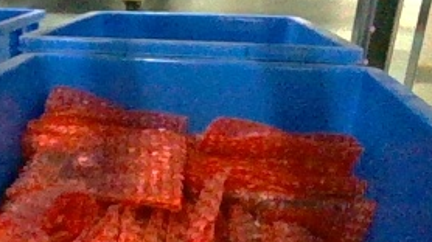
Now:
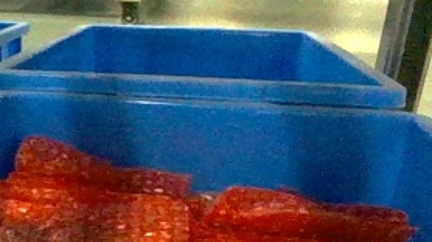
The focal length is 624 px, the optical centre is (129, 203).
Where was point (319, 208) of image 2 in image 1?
[287, 135]
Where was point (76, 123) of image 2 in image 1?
[94, 77]
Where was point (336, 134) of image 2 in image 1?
[306, 85]
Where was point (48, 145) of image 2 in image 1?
[72, 93]
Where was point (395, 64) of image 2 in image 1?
[365, 40]
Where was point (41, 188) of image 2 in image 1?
[67, 126]
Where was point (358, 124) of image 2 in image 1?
[323, 77]
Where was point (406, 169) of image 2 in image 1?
[359, 108]
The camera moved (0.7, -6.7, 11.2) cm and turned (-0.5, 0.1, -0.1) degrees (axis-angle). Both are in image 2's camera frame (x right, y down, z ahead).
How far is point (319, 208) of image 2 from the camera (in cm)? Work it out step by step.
In image 1: (287, 135)
Lens distortion: small
With the camera's turn undone = (287, 135) rotated by (0.5, -0.1, 0.1) degrees = (286, 130)
Shift in y = 130 - 208 = -78 px
Pixels from centre = 130 - 203 = -73 px
Depth = (focal length * move down - pixels from centre * move ahead) / shift = (624 * (-6.7) - (-73) * 11.2) / (-78) = (-4180.8 - (-817.6)) / (-78) = -3363.2 / (-78) = 43.1 cm
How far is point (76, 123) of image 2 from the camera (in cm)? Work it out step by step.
In image 1: (94, 77)
Lens distortion: small
With the camera's turn undone = (94, 77) rotated by (0.5, -0.1, 0.1) degrees = (93, 71)
Shift in y = 71 - 123 = -52 px
Pixels from centre = 71 - 203 = -132 px
Depth = (focal length * move down - pixels from centre * move ahead) / shift = (624 * (-6.7) - (-132) * 11.2) / (-52) = (-4180.8 - (-1478.4)) / (-52) = -2702.4 / (-52) = 52.0 cm
